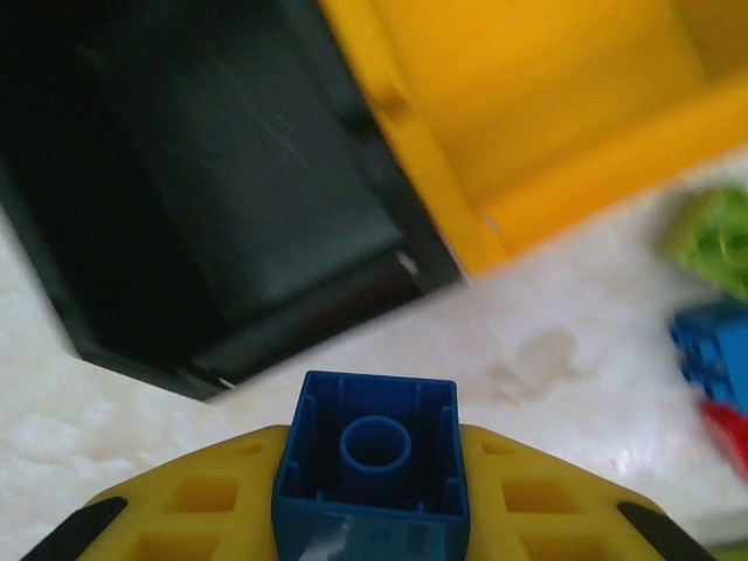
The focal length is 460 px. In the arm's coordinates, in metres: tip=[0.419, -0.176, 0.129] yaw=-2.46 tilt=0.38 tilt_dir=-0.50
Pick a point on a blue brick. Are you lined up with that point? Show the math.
Blue brick: pixel (369, 485)
Where the gripper would land: (370, 452)
Error right in the picture ≈ 0.003 m
Error up in the picture ≈ 0.007 m, ignoring height (the point only appears below the landing spot because of the viewpoint)
Picture right, in the arm's axes = (cos(yaw), sin(yaw)) = (cos(-2.46), sin(-2.46)) = (-0.777, -0.630)
Picture up, in the arm's axes = (-sin(yaw), cos(yaw)) = (0.630, -0.777)
Move = error right × picture right + error up × picture up = 0.003 × (-0.777, -0.630) + 0.007 × (0.630, -0.777) = (0.002, -0.007) m
Goal = tip + move = (0.419, -0.176) + (0.002, -0.007) = (0.421, -0.183) m
Length of the move = √(0.002² + (-0.007)²) = 0.007 m
Lined up (within 0.02 m)? 0.007 < 0.02, so yes
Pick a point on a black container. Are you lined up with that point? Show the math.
Black container: pixel (214, 209)
Where the gripper would land: (370, 452)
Error right in the picture ≈ -0.090 m
Error up in the picture ≈ 0.057 m
Picture right, in the arm's axes = (cos(yaw), sin(yaw)) = (cos(-2.46), sin(-2.46)) = (-0.777, -0.630)
Picture up, in the arm's axes = (-sin(yaw), cos(yaw)) = (0.630, -0.777)
Move = error right × picture right + error up × picture up = -0.090 × (-0.777, -0.630) + 0.057 × (0.630, -0.777) = (0.106, 0.012) m
Goal = tip + move = (0.419, -0.176) + (0.106, 0.012) = (0.525, -0.164) m
Length of the move = √(0.106² + 0.012²) = 0.107 m
Lined up (within 0.02 m)? 0.107 ≥ 0.02, so no
